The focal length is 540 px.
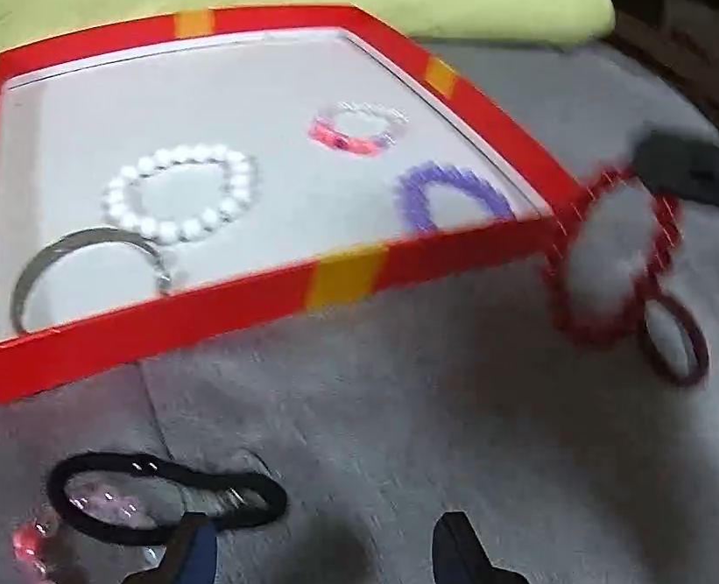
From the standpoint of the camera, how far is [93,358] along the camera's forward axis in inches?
6.35

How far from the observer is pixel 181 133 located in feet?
0.871

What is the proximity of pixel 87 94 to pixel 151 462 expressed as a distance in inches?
9.91

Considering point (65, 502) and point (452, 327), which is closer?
point (65, 502)

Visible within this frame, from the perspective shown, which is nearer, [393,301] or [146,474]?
[146,474]

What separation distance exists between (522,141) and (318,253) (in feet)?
0.438

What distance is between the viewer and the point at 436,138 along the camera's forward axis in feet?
0.976

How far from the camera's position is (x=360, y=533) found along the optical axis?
146 millimetres

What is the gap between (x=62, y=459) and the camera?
14.3 cm

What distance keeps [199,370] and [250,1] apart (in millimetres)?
325

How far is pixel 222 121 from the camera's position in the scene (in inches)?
10.90

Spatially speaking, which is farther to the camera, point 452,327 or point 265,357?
point 452,327

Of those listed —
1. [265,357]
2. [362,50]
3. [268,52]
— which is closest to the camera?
[265,357]

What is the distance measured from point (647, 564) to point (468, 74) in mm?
367

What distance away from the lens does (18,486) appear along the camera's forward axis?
0.437 feet

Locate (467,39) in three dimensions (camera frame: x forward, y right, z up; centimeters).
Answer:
(46.3, 10.3, 24.1)

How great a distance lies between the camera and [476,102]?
0.296m

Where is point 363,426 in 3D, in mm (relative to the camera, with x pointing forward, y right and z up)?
(170, 2, -43)

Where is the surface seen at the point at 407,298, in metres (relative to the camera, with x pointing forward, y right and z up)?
(0.212, 0.019, -0.002)

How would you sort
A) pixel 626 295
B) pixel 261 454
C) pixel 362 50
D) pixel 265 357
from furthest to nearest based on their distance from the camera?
1. pixel 362 50
2. pixel 626 295
3. pixel 265 357
4. pixel 261 454

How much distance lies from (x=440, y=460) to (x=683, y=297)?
182mm

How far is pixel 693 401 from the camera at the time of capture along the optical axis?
20.5 cm

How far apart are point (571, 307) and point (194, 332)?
156mm
